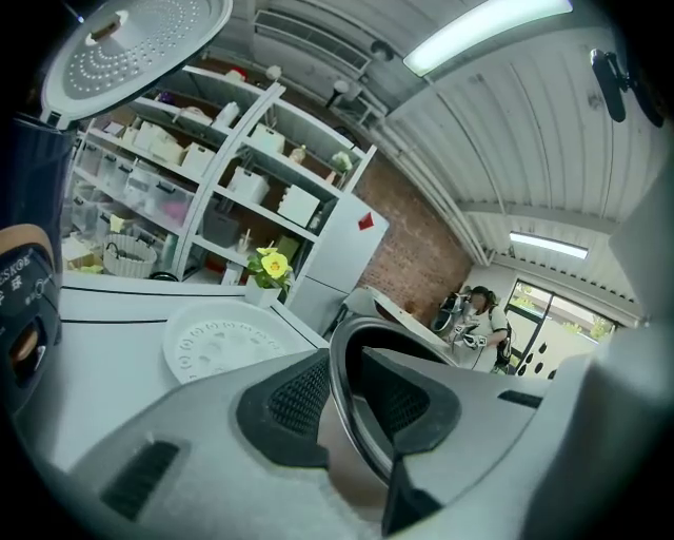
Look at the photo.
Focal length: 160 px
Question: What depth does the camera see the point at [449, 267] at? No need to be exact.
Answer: 299 cm

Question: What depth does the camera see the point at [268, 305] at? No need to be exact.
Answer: 39 cm

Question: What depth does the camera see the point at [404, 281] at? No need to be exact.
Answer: 260 cm

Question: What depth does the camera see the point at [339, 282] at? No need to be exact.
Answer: 149 cm

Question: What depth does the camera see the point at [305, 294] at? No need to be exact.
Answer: 140 cm

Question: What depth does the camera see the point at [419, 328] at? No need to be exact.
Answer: 146 cm

